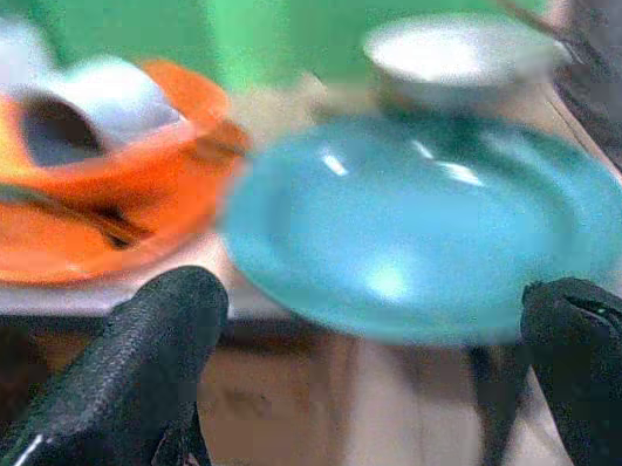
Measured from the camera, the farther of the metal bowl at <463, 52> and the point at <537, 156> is the metal bowl at <463, 52>.
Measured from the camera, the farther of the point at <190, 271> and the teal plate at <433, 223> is the teal plate at <433, 223>.
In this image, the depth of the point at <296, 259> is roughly 26cm.
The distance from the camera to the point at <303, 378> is 49cm.
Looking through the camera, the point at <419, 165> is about 33cm away.
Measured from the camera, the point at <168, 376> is 7cm away.
